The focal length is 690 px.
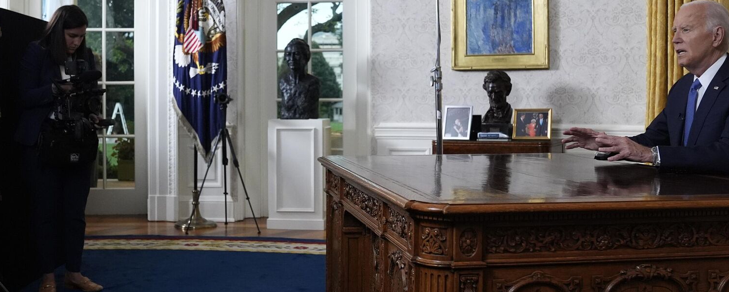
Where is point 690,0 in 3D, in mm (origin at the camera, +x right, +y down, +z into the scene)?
(2113, -944, 4349)

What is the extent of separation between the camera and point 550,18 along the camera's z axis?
199 inches

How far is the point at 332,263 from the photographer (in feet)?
8.95

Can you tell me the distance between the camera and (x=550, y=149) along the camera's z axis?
4645 mm

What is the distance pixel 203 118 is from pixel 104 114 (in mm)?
1173

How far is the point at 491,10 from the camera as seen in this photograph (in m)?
5.12

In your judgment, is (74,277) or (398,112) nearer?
(74,277)

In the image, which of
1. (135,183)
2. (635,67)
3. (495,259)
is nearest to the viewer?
(495,259)

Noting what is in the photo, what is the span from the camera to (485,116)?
4.88 m

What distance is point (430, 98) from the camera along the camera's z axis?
525 centimetres

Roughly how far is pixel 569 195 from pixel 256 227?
417cm

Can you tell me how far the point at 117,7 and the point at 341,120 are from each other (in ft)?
6.83

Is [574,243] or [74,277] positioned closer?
[574,243]

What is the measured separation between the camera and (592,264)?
1.34 meters

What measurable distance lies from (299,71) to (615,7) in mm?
2386

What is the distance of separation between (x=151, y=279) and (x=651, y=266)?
9.33 feet

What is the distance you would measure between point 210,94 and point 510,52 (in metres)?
2.26

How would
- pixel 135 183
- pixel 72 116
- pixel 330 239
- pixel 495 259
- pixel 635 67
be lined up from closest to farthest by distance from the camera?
1. pixel 495 259
2. pixel 330 239
3. pixel 72 116
4. pixel 635 67
5. pixel 135 183

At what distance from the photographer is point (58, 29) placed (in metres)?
3.22

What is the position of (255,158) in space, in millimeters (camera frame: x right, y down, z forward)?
(-898, 101, 5738)

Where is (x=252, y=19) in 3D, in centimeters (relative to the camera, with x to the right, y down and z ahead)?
(-92, -103, 567)

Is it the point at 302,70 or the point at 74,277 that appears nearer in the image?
the point at 74,277

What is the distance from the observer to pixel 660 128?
2.44 metres
